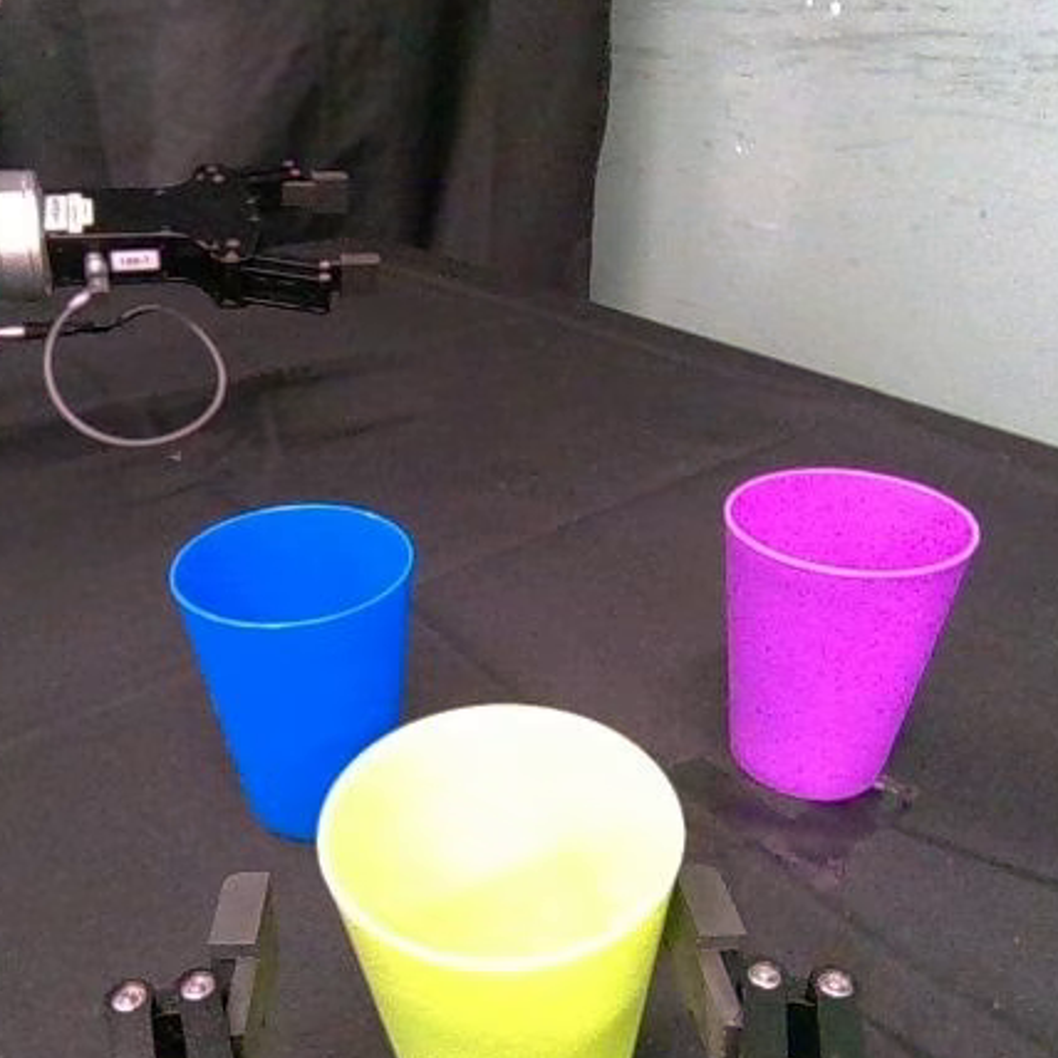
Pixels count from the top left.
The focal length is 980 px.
Tell me the distance from the viewpoint to the blue cup at (291, 593). In millimetres, please. Digits only.
=> 292
If I'm looking through this camera, how far away is the purple cup at (831, 709)? In millimetres, please. Digits only.
=> 259
What size is the purple cup at (831, 709) along its longest edge? In millimetres, please. Digits only.
=> 95
